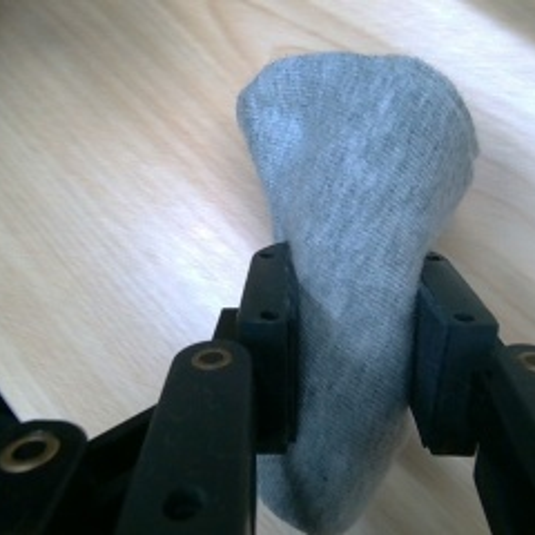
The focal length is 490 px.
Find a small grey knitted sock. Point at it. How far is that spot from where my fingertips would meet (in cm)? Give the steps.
Where the fingertips would meet: pixel (342, 295), depth ≈ 11.2 cm
Small grey knitted sock: pixel (357, 224), depth ≈ 8.1 cm
Ahead = object depth - fingertip depth = 8.1 - 11.2 = -3.1 cm
Right of the fingertips ≈ 0.0 cm
Down from the fingertips ≈ -1.4 cm
Distance = √(ahead² + right² + down²) = √((-3.1)² + 0.0² + (-1.4)²) = 3.4 cm
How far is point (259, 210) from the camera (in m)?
0.137
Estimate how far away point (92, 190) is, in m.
0.153
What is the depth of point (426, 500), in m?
0.118
